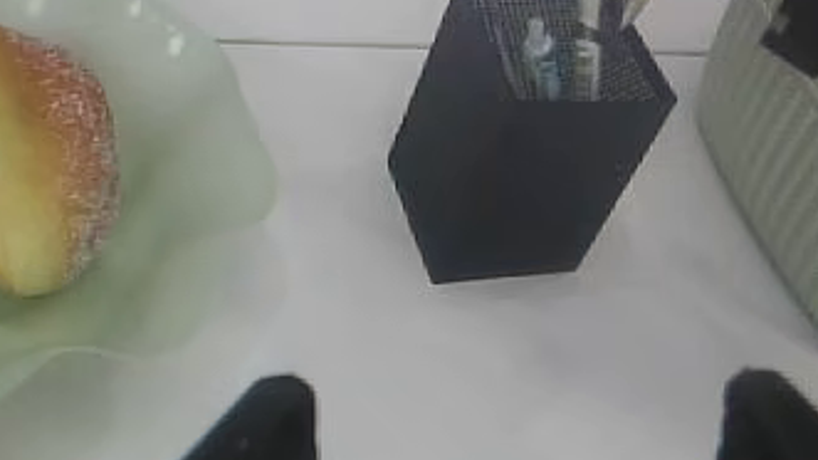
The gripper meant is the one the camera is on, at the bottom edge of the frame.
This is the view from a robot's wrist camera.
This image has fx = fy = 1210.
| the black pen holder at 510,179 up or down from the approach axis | down |
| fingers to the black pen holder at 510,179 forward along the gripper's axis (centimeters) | 32.7 |
